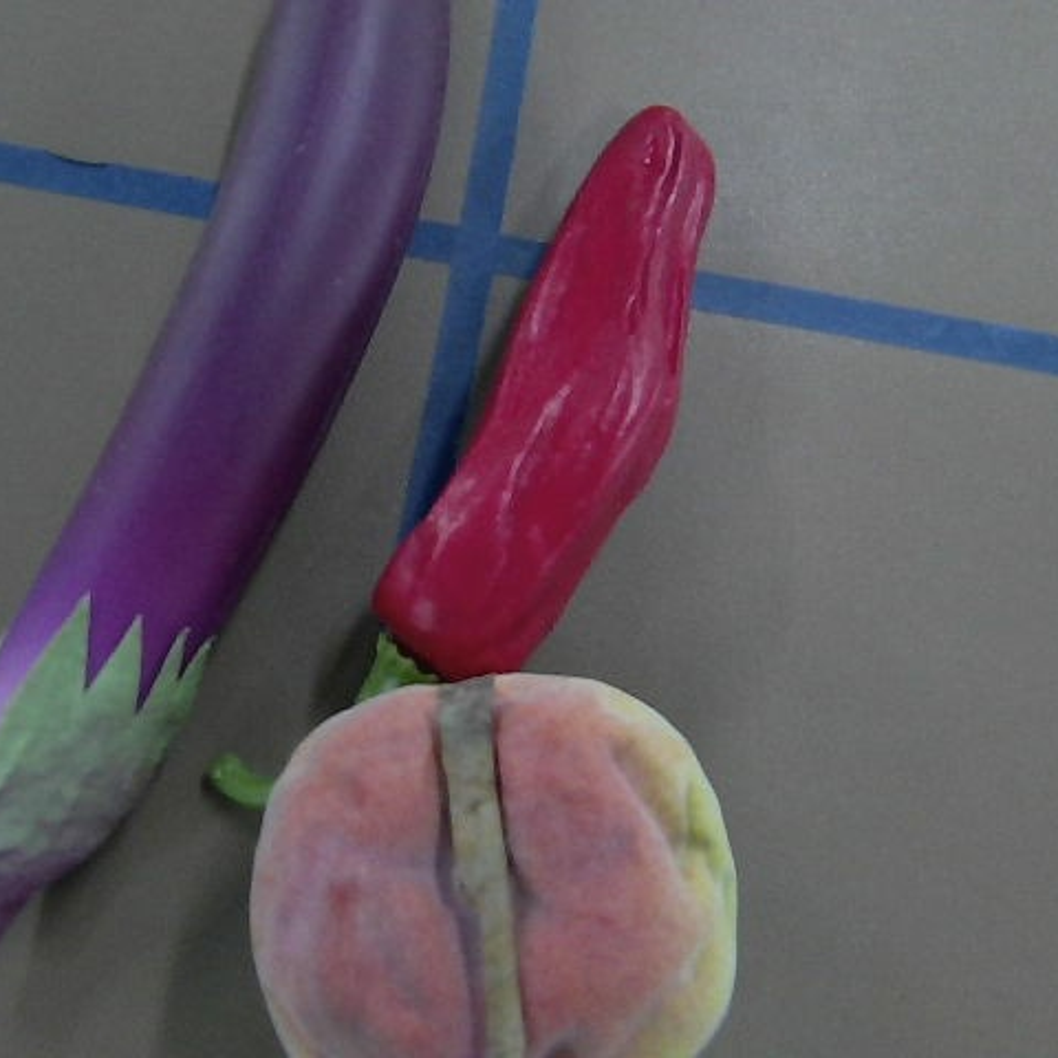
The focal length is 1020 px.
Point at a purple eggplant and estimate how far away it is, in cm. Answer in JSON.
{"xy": [76, 706], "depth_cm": 18.6}
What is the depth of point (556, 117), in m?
0.248
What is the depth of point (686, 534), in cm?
23.2
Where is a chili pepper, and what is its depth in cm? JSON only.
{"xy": [481, 578], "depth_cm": 19.5}
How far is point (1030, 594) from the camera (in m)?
0.232
